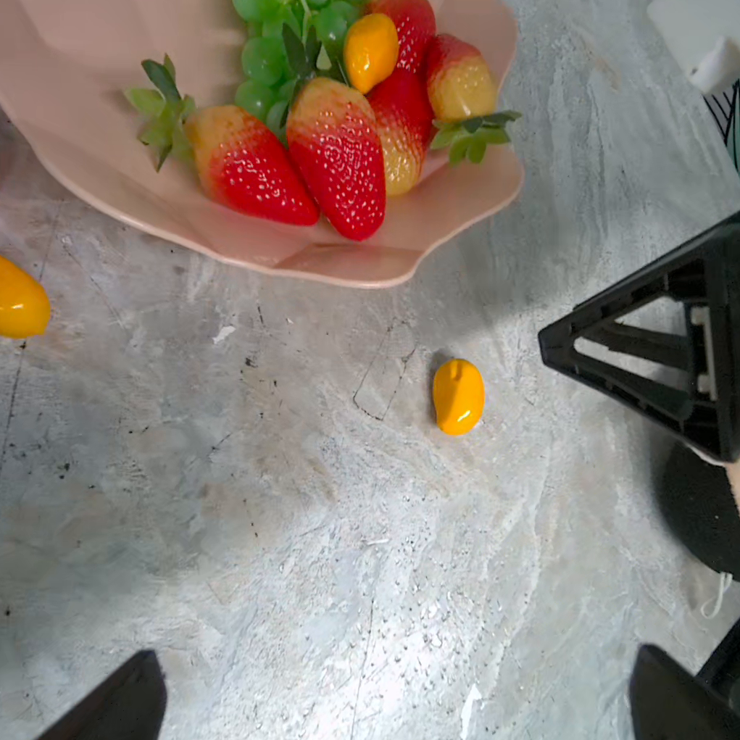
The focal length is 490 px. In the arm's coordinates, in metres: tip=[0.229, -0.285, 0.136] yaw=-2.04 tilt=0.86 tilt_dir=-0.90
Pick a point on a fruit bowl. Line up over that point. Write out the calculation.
Fruit bowl: pixel (54, 17)
Where the gripper would land: (260, 606)
Error right in the picture ≈ -0.103 m
Error up in the picture ≈ 0.212 m
Picture right, in the arm's axes = (cos(yaw), sin(yaw)) = (cos(-2.04), sin(-2.04)) = (-0.452, -0.892)
Picture up, in the arm's axes = (-sin(yaw), cos(yaw)) = (0.892, -0.452)
Move = error right · picture right + error up · picture up = -0.103 · (-0.452, -0.892) + 0.212 · (0.892, -0.452) = (0.236, -0.004) m
Goal = tip + move = (0.229, -0.285) + (0.236, -0.004) = (0.465, -0.289) m
Distance to move = √(0.236² + (-0.004)²) = 0.236 m
Already lined up (within 0.02 m)? 0.236 ≥ 0.02, so no
